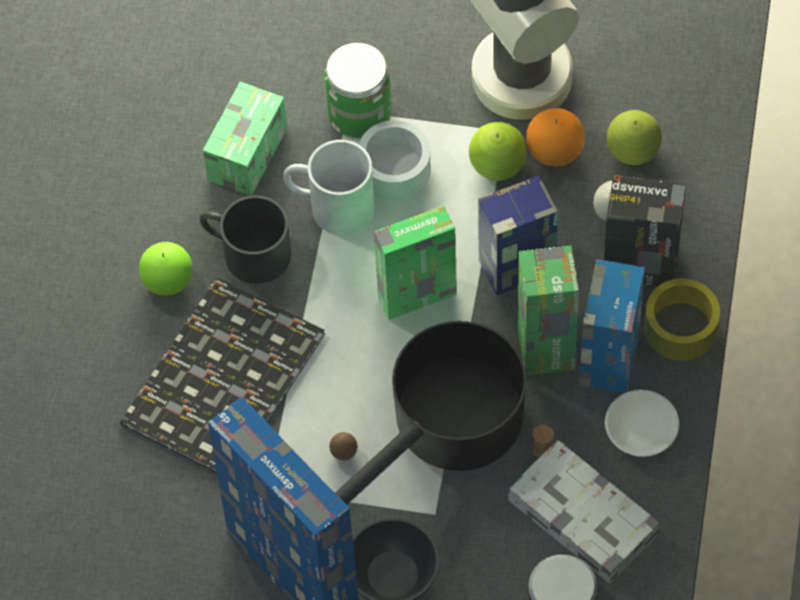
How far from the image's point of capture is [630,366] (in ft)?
13.094

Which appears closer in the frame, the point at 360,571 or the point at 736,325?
the point at 360,571

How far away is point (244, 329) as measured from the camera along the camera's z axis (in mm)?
4068

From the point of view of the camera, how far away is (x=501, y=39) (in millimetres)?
4082

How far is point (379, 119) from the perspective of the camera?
4.190 metres

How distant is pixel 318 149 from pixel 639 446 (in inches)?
22.67

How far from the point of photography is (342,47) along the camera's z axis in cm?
415.5

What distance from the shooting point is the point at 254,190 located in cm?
418.3

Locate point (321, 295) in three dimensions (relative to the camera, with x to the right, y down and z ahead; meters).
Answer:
(-0.104, -0.006, 4.102)

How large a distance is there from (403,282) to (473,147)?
0.792 feet

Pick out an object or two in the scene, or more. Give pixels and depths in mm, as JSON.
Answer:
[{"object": "mug", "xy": [338, 186], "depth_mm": 4178}, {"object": "jar", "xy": [357, 89], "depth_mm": 4122}]

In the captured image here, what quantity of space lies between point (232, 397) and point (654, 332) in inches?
21.72

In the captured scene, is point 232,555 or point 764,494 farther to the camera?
point 764,494

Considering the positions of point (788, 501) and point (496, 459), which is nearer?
point (496, 459)

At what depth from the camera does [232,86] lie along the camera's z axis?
4.265m

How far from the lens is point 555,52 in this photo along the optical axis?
166.77 inches

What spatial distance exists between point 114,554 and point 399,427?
0.397 m

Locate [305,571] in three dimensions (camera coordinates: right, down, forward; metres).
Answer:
(-0.114, 0.326, 3.736)
